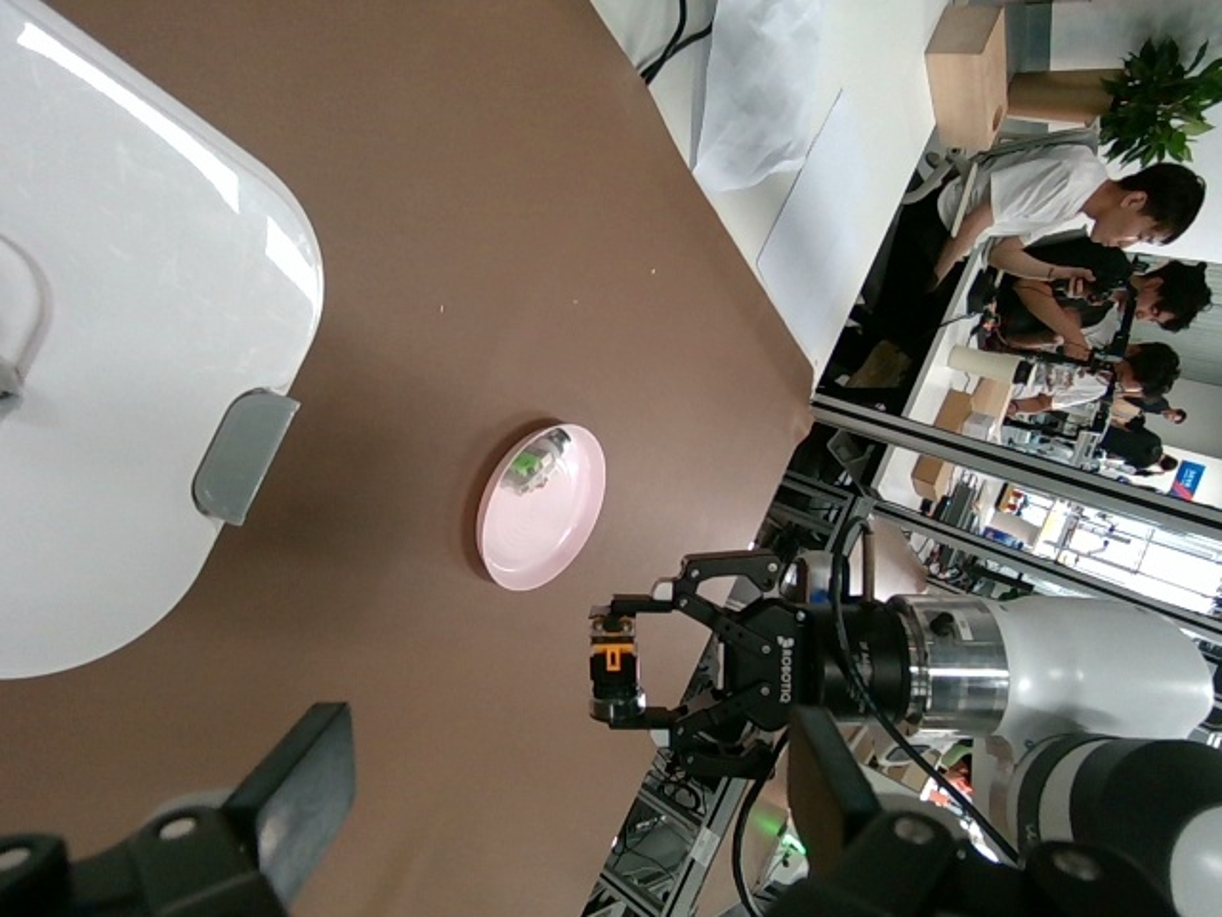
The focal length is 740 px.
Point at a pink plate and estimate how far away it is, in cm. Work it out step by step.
Location: (560, 543)
Edge pixels: (500, 586), (579, 427)
Size in the image = √((579 - 500)² + (586 - 427)²) = 178 px
Physical size ≈ 18.3 cm
Depth = focal length · physical size / size in the image = 740 · 18.3 / 178 = 76.1 cm
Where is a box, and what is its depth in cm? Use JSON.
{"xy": [117, 381], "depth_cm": 28.9}
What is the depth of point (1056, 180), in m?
2.084
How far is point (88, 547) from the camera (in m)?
0.301
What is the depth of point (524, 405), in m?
0.718
